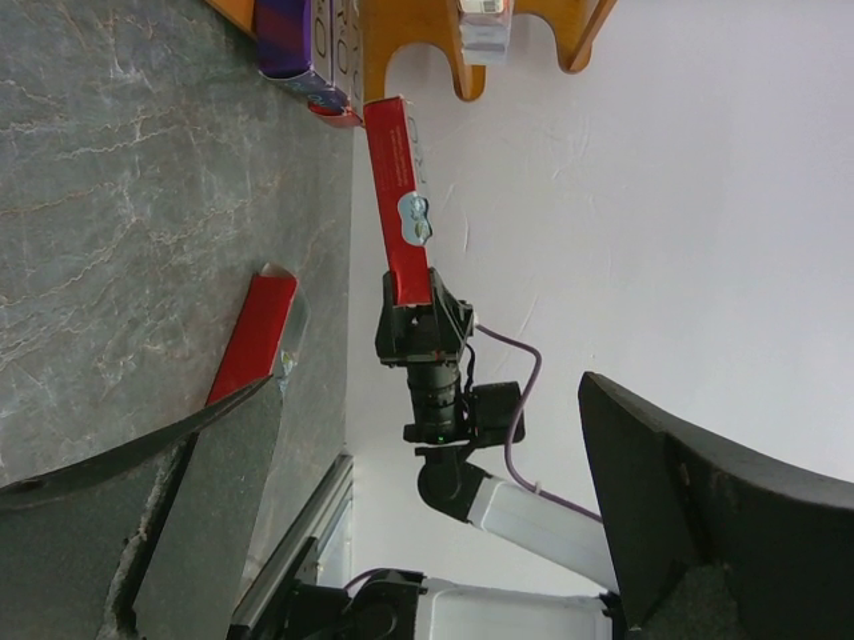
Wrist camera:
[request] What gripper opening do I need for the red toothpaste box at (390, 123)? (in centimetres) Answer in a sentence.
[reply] Side to side, the width of the red toothpaste box at (390, 123) is about 4.5cm.
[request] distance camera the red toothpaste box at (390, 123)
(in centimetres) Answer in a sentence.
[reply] The red toothpaste box at (390, 123) has a depth from the camera of 46.2cm.
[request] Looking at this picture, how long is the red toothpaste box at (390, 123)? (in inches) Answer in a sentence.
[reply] Along its longest axis, the red toothpaste box at (390, 123) measures 7.4in.
